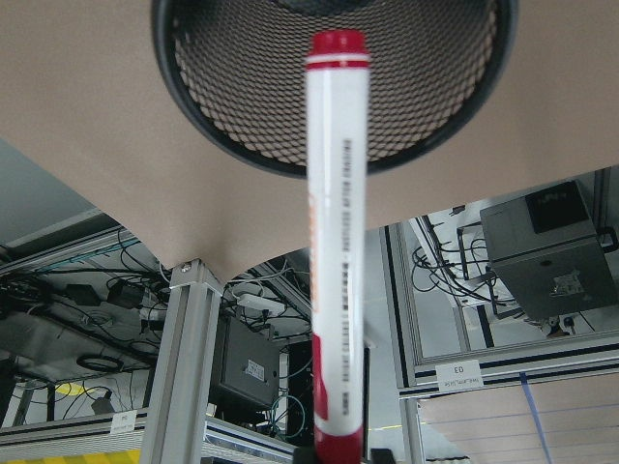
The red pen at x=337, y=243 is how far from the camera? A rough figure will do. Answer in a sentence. Measured from the camera, the red pen at x=337, y=243 is 11cm away.
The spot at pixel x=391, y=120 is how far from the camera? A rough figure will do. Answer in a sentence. Measured from the camera, the spot at pixel x=391, y=120 is 16cm away.
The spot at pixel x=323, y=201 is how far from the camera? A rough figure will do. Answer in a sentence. Measured from the camera, the spot at pixel x=323, y=201 is 10cm away.
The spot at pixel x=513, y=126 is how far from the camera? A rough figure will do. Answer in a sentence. Measured from the camera, the spot at pixel x=513, y=126 is 27cm away.
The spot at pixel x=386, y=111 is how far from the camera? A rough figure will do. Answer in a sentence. Measured from the camera, the spot at pixel x=386, y=111 is 16cm away.
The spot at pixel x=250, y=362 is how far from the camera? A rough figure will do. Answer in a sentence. Measured from the camera, the spot at pixel x=250, y=362 is 201cm away.
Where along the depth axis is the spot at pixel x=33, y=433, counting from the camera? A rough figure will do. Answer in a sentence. The depth of the spot at pixel x=33, y=433 is 130cm.
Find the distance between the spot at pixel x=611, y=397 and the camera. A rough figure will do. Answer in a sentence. The spot at pixel x=611, y=397 appears at a camera distance of 87cm.
